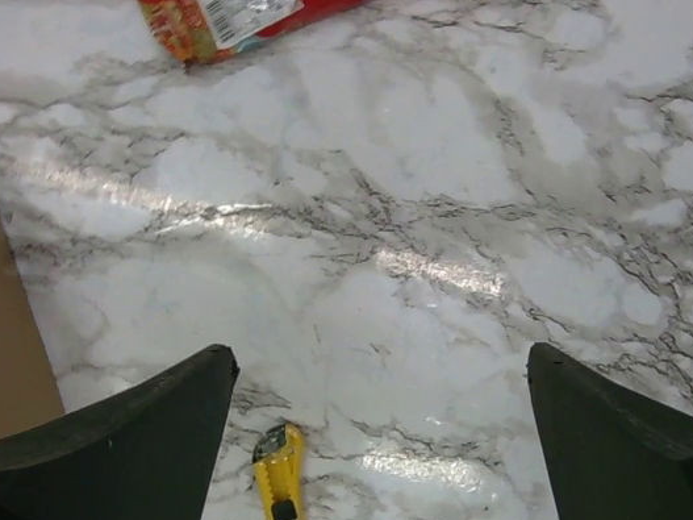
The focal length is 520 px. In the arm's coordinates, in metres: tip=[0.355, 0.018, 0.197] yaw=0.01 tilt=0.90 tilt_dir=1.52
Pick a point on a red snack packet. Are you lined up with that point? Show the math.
Red snack packet: at (207, 15)
Spot straight below the gripper: (368, 326)
Gap right in the image ≈ -0.096 m
Gap up in the image ≈ 0.190 m
Image right, in the arm's axes = (cos(yaw), sin(yaw)) = (cos(0.01), sin(0.01)) = (1.000, 0.010)
Image up, in the arm's axes = (-sin(yaw), cos(yaw)) = (-0.010, 1.000)
Move = gap right · image right + gap up · image up = -0.096 · (1.000, 0.010) + 0.190 · (-0.010, 1.000) = (-0.098, 0.189) m
Goal = tip + move = (0.355, 0.018) + (-0.098, 0.189) = (0.257, 0.207) m
Length of the move = √((-0.098)² + 0.189²) = 0.213 m
Lined up (within 0.02 m)? 0.213 ≥ 0.02, so no
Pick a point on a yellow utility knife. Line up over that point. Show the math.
Yellow utility knife: at (278, 456)
Spot straight below the gripper: (368, 326)
Gap right in the image ≈ -0.056 m
Gap up in the image ≈ -0.079 m
Image right, in the arm's axes = (cos(yaw), sin(yaw)) = (cos(0.01), sin(0.01)) = (1.000, 0.010)
Image up, in the arm's axes = (-sin(yaw), cos(yaw)) = (-0.010, 1.000)
Move = gap right · image right + gap up · image up = -0.056 · (1.000, 0.010) + (-0.079) · (-0.010, 1.000) = (-0.055, -0.080) m
Goal = tip + move = (0.355, 0.018) + (-0.055, -0.080) = (0.300, -0.062) m
Length of the move = √((-0.055)² + (-0.080)²) = 0.097 m
Lined up before moving (within 0.02 m)? 0.097 ≥ 0.02, so no
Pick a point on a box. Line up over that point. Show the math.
Box: at (17, 395)
Spot straight below the gripper: (368, 326)
Gap right in the image ≈ -0.193 m
Gap up in the image ≈ -0.034 m
Image right, in the arm's axes = (cos(yaw), sin(yaw)) = (cos(0.01), sin(0.01)) = (1.000, 0.010)
Image up, in the arm's axes = (-sin(yaw), cos(yaw)) = (-0.010, 1.000)
Move = gap right · image right + gap up · image up = -0.193 · (1.000, 0.010) + (-0.034) · (-0.010, 1.000) = (-0.193, -0.036) m
Goal = tip + move = (0.355, 0.018) + (-0.193, -0.036) = (0.162, -0.018) m
Length of the move = √((-0.193)² + (-0.036)²) = 0.196 m
Lined up before moving (within 0.02 m)? 0.196 ≥ 0.02, so no
